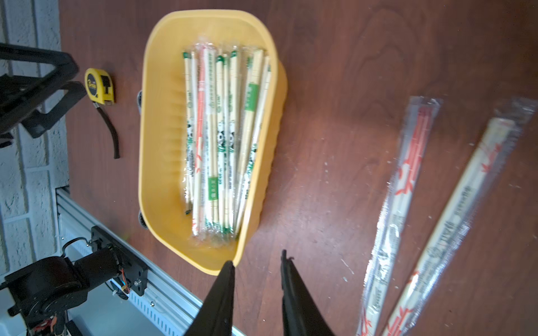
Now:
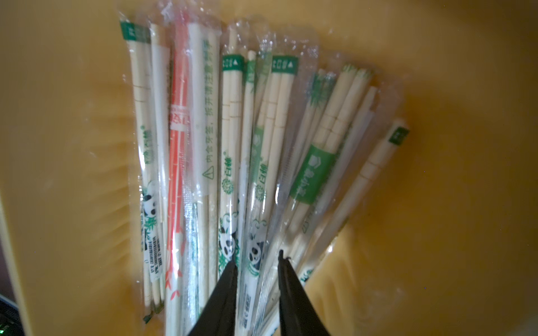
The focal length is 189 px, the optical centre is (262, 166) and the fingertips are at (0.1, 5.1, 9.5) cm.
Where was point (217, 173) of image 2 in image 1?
[215, 105]
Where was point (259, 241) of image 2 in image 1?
[232, 131]
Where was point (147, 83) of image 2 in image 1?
[190, 73]
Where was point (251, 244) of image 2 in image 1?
[229, 135]
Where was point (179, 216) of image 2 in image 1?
[201, 129]
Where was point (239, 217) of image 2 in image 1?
[224, 123]
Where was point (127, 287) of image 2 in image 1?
[177, 194]
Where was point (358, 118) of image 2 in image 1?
[264, 69]
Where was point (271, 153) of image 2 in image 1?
[233, 89]
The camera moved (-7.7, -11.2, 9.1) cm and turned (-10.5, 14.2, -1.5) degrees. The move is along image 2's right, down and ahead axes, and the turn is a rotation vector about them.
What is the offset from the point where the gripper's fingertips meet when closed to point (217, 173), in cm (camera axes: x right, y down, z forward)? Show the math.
Same point in image 1: (215, 105)
Lens distortion: small, but non-square pixels can throw off triangulation
Depth ≈ 10.0 cm
Right of the camera = (x − centre x) × depth ÷ focal length = (217 − 262) × 10.0 ÷ 189 = -2.4 cm
Down from the camera = (y − centre y) × depth ÷ focal length = (173 − 166) × 10.0 ÷ 189 = 0.4 cm
Offset = (right, down, depth) − fingertips = (-2.4, 0.4, 10.0) − (0.1, 5.1, 9.5) = (-2.5, -4.7, 0.5) cm
Between the fingers? no
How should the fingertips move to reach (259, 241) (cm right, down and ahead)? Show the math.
Same point in image 1: (232, 131)
Lens distortion: small
Corrected for the turn = (232, 131) rotated by (10.5, -14.2, 1.5) degrees = (179, 87)
Parallax in y = 87 − 241 = -154 px
Pixels from centre = 87 − 166 = -79 px
Depth = (focal length × move down − pixels from centre × move ahead) ÷ parallax = (189 × (-11.2) − (-79) × 9.1) ÷ (-154) = (-2116.8 − (-718.9)) ÷ (-154) = -1397.9 ÷ (-154) = 9.1 cm
Right of the camera ≈ -0.1 cm
Down from the camera ≈ 3.4 cm
Offset = (right, down, depth) − fingertips = (-0.1, 3.4, 9.1) − (0.1, 5.1, 9.5) = (-0.2, -1.7, -0.4) cm
Between the fingers? maybe
